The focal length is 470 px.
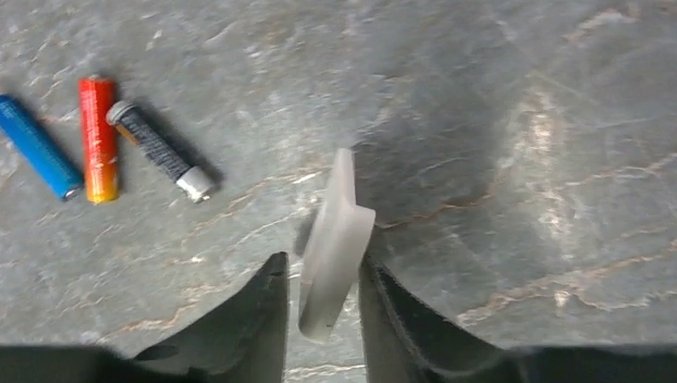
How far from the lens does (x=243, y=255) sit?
16.6 cm

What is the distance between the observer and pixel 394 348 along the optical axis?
76 mm

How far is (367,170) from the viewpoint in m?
0.148

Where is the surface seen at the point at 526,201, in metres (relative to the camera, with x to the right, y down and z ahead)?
(0.055, 0.003, 0.138)

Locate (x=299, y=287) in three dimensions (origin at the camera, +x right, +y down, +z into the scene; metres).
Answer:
(-0.014, 0.034, 0.165)

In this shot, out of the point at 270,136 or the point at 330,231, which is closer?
the point at 330,231

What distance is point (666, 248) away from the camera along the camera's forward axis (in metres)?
0.132

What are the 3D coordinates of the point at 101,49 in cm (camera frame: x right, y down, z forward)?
(-8.1, -4.8, 15.9)

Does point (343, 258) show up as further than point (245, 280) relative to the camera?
No

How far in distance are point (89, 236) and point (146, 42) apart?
80mm

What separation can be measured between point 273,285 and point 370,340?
2.6 cm

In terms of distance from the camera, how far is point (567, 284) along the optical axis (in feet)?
0.463

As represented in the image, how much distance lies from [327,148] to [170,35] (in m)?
0.063

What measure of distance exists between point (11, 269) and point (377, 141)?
6.62 inches

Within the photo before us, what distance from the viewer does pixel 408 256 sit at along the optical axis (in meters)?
0.151

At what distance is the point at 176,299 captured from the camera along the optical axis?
0.179m

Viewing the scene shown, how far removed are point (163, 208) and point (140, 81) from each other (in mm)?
45

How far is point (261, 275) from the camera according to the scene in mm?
120

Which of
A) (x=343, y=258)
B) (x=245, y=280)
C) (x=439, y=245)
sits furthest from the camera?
(x=245, y=280)

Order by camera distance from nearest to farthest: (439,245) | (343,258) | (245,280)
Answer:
(343,258) < (439,245) < (245,280)

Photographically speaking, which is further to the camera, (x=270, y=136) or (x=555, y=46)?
(x=270, y=136)

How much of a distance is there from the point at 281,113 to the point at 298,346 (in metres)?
0.084

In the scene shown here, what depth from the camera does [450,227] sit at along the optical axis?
146 millimetres
